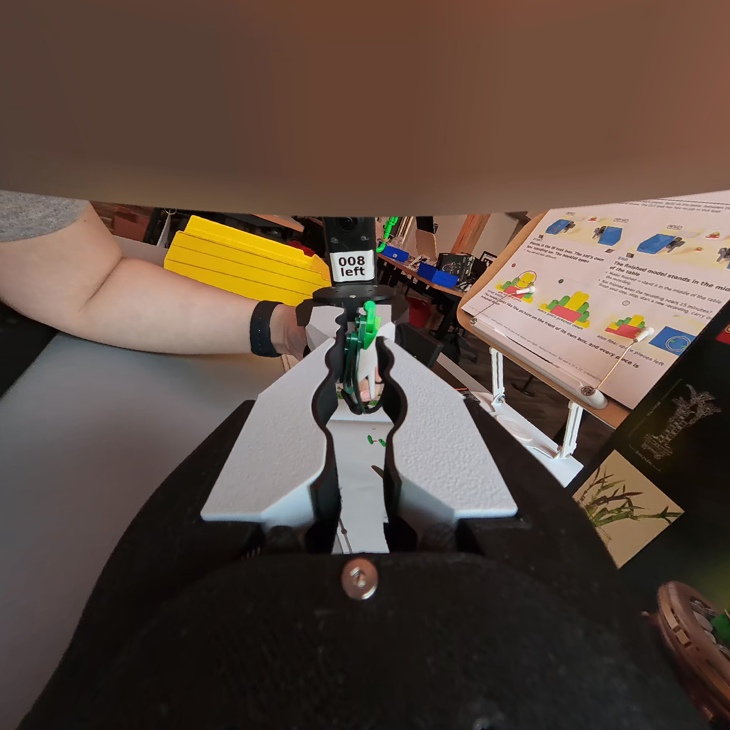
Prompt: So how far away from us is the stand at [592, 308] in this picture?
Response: roughly 37.8 cm

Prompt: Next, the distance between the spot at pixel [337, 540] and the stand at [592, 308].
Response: roughly 39.2 cm

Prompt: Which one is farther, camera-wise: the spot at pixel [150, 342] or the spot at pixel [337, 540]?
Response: the spot at pixel [150, 342]

